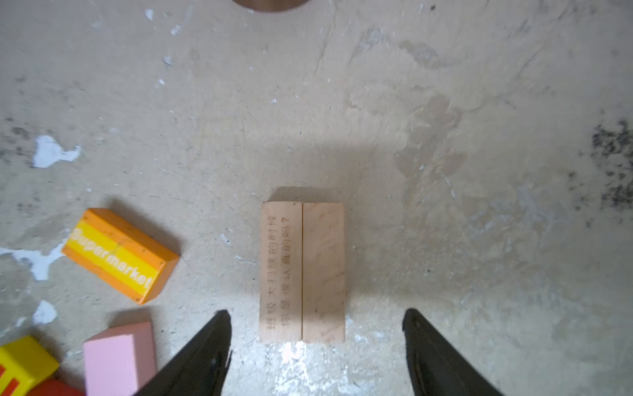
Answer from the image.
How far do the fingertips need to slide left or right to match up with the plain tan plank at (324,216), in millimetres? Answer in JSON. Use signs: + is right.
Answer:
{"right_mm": 7}
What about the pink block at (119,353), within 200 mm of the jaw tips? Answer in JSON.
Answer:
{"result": true}
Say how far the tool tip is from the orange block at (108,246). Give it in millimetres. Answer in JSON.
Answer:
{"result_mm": 128}
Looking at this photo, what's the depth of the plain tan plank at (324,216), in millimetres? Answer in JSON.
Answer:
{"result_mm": 132}
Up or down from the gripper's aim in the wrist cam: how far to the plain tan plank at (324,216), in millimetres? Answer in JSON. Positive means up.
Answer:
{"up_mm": 18}
